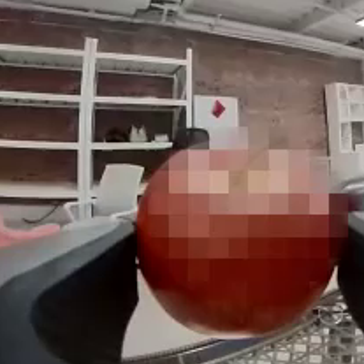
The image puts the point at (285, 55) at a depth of 3.5m.
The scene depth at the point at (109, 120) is 2.7m.
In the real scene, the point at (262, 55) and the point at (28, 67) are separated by 3.0m, point to point.
